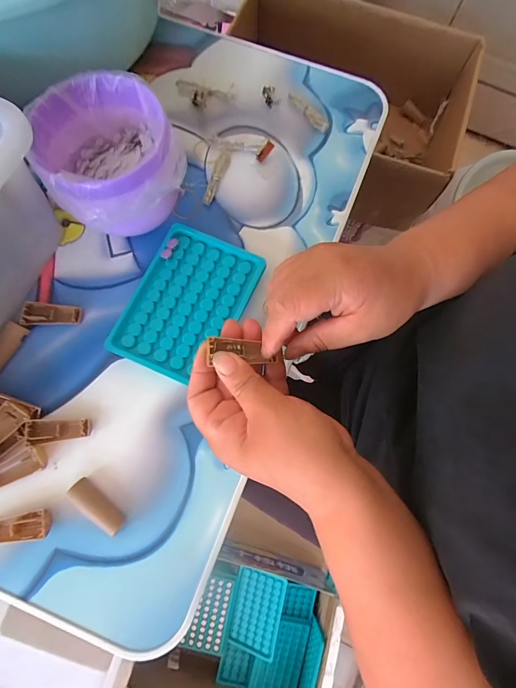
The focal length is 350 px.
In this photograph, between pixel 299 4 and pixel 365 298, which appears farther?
pixel 299 4

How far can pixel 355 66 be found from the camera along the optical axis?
2.201 ft

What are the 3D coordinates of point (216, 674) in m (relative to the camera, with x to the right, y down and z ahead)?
(-0.078, 0.615, 0.650)

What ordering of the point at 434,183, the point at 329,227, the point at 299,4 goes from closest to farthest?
1. the point at 329,227
2. the point at 434,183
3. the point at 299,4

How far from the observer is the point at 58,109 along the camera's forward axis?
0.921ft

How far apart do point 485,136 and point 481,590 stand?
4.090ft

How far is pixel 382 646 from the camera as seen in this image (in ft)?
0.65

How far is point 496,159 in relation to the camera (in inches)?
29.06

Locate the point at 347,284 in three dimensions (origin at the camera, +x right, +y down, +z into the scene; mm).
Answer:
(55, -36, 214)

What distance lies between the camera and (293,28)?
0.63 metres

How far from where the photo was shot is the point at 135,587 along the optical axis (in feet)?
0.88

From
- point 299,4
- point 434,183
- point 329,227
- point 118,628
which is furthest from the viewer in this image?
point 299,4

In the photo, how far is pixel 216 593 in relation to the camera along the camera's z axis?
66.0 centimetres

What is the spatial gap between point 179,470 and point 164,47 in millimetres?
457

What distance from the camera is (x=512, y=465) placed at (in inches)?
6.72

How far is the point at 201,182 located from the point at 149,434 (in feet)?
0.82

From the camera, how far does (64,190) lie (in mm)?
257

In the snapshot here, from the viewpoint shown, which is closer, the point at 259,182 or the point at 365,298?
the point at 365,298

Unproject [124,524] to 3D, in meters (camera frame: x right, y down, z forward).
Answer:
(-0.105, 0.141, 0.274)

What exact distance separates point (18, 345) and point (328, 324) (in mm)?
269

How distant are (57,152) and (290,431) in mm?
293

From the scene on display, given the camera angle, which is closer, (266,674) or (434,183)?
(434,183)

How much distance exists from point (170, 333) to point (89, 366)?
81 millimetres
